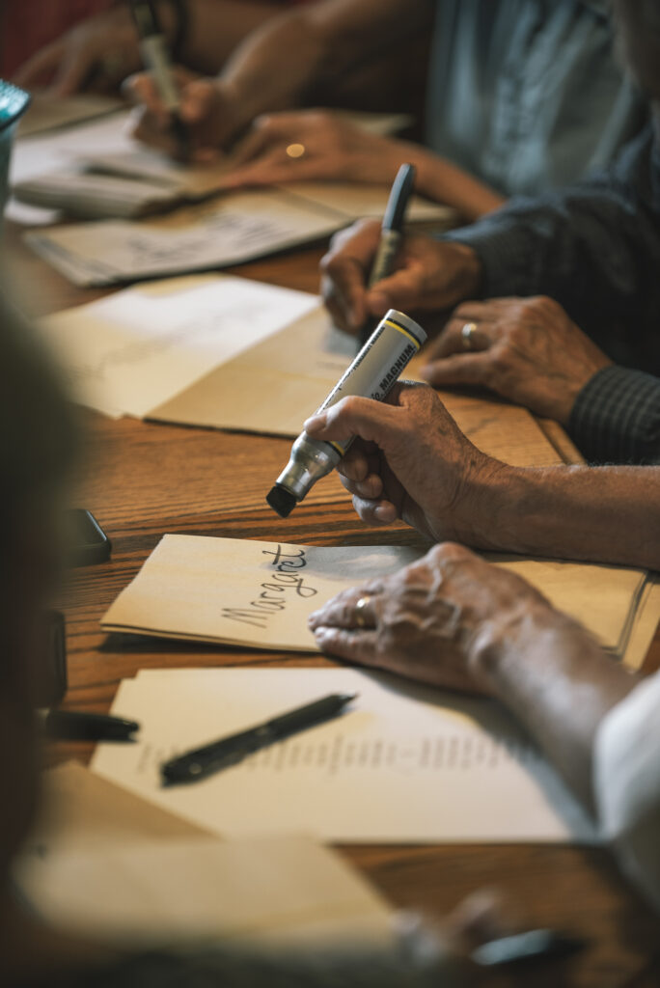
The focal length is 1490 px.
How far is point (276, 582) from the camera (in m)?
0.901
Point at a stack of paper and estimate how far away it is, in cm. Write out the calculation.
Pixel: (312, 579)
Edge pixels: (125, 590), (640, 590)
Size in pixels = 640 - 125 = 515 px
True size ≈ 30.5 cm
Distance from the camera = focal length · true size / size in pixels = 1490 · 30.5 / 515 = 88.2 cm
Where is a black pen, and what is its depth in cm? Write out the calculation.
Pixel: (251, 740)
Edge pixels: (164, 778), (356, 695)
Size in pixels = √((356 - 164)² + (778 - 695)²) = 209 px
True size ≈ 10.7 cm
Distance from the camera = focal length · true size / size in pixels = 1490 · 10.7 / 209 = 76.3 cm
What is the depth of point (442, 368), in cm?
115.3
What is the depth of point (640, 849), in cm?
66.4
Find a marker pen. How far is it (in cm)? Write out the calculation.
Pixel: (357, 382)
Edge pixels: (276, 510), (410, 319)
Size in pixels = √((410 - 276)² + (510 - 319)²) = 233 px
True size ≈ 14.7 cm
Distance from the camera = focal length · true size / size in pixels = 1490 · 14.7 / 233 = 94.0 cm
